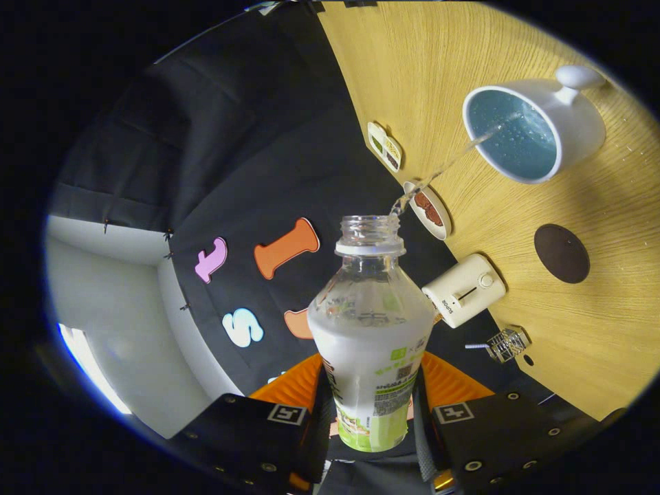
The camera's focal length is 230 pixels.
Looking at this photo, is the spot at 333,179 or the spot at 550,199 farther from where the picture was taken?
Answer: The spot at 333,179.
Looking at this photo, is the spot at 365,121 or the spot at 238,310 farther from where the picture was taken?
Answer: The spot at 238,310.
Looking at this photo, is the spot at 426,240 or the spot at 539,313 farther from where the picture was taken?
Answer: The spot at 426,240.
